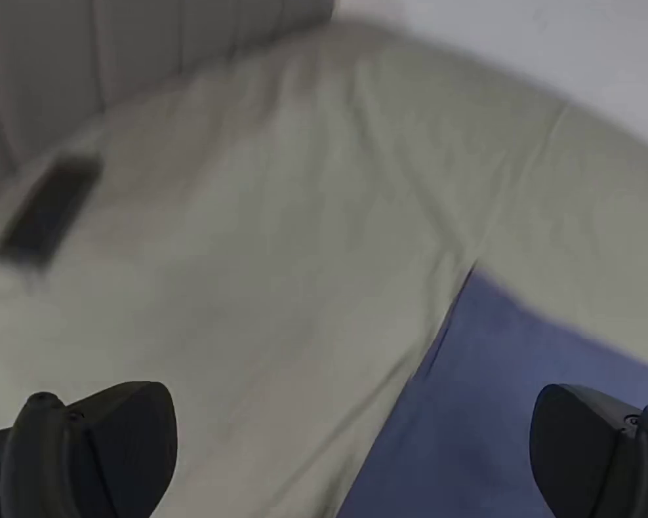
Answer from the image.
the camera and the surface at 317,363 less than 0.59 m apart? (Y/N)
Y
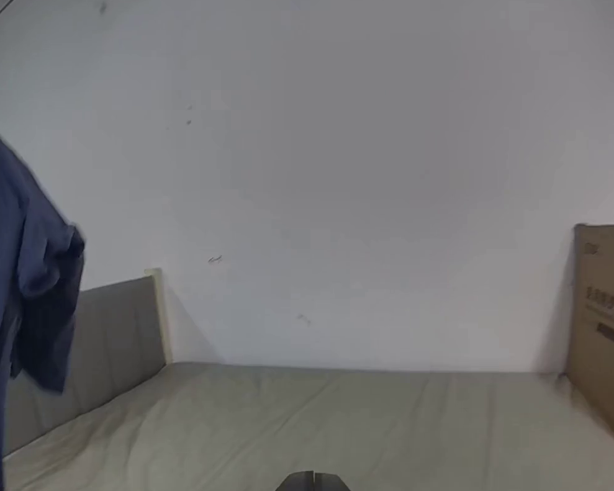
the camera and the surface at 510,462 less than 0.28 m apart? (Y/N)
N
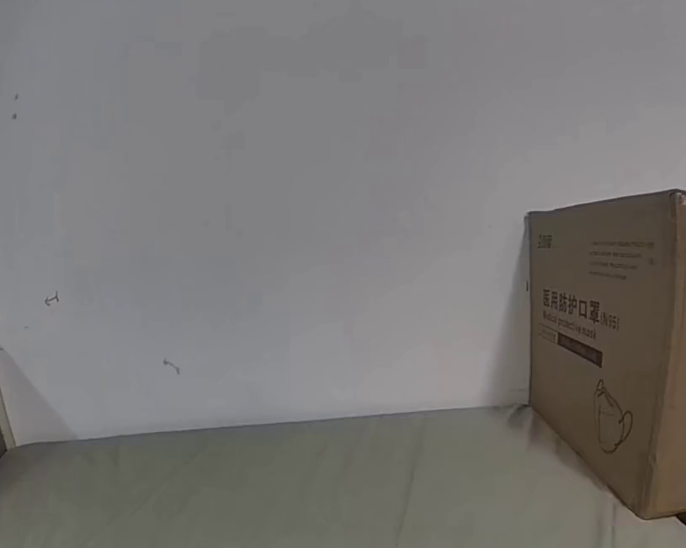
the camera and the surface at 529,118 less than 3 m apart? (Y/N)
Y
